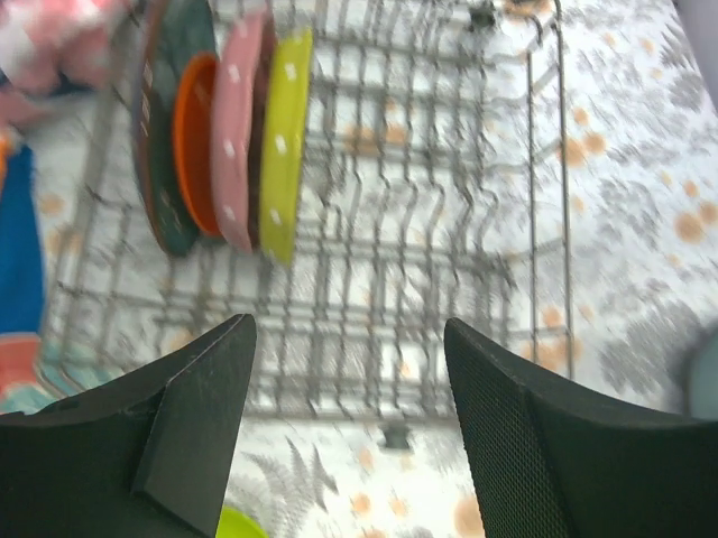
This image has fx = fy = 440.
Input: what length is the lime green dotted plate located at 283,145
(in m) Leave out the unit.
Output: 0.157
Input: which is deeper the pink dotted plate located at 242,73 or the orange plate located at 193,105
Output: orange plate
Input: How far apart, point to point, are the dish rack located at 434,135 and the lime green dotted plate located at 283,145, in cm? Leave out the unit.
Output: 27.9
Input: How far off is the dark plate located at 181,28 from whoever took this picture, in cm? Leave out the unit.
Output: 31.0
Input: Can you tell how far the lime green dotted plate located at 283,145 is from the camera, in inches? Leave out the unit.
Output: 11.0
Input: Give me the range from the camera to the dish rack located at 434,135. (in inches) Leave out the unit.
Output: 20.0
